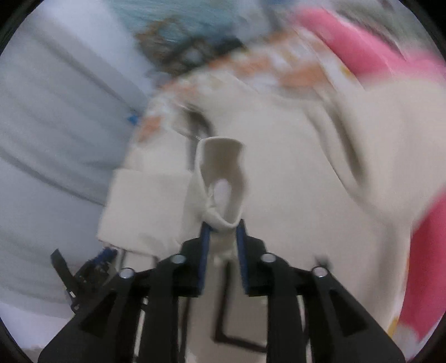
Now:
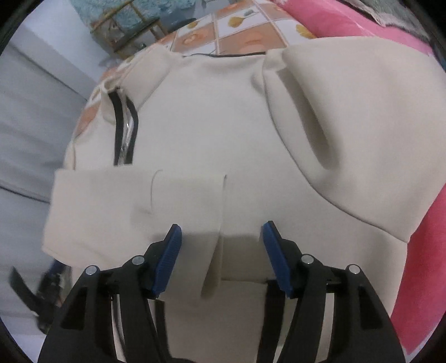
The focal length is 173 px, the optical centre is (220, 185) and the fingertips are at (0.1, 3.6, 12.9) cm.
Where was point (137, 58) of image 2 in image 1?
[204, 81]
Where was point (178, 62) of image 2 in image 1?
[251, 95]
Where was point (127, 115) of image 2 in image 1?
[204, 132]
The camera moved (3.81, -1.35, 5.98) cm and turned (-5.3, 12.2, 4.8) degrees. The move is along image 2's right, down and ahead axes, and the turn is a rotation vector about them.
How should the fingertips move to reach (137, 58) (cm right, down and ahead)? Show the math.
Match in image 1: (204, 81)
Lens distortion: too large to triangulate
Depth ≈ 17.6 cm
Right of the camera ≈ -11.9 cm
Down from the camera ≈ -18.2 cm
From the fingertips = (right, down, depth) - fingertips = (-11.9, -18.2, 17.6) - (0.1, 3.6, 12.9) = (-12.0, -21.8, 4.7) cm
Would closing now pinch that exact spot? no
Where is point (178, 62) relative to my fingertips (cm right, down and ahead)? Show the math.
Match in image 1: (251, 95)
Lens distortion: too large to triangulate
Depth ≈ 22.3 cm
Right of the camera ≈ -6.9 cm
Down from the camera ≈ -20.0 cm
From the fingertips = (right, down, depth) - fingertips = (-6.9, -20.0, 22.3) - (0.1, 3.6, 12.9) = (-7.0, -23.6, 9.4) cm
Would closing now pinch that exact spot? no
